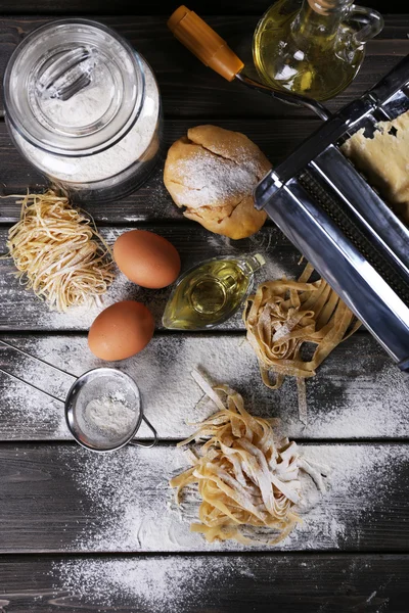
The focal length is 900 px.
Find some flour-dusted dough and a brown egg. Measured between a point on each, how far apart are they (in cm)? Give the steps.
Flour-dusted dough: pixel (217, 180), depth ≈ 72.1 cm
Brown egg: pixel (146, 258), depth ≈ 72.0 cm
Gap across the image ≈ 8.5 cm
Depth gap = 72.1 − 72.0 = 0.1 cm
Straight-line distance = √(gap across the image² + depth gap²) = √(8.5² + 0.1²) = 8.5 cm
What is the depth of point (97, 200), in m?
0.760
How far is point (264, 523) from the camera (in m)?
0.757
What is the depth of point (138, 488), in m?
0.775
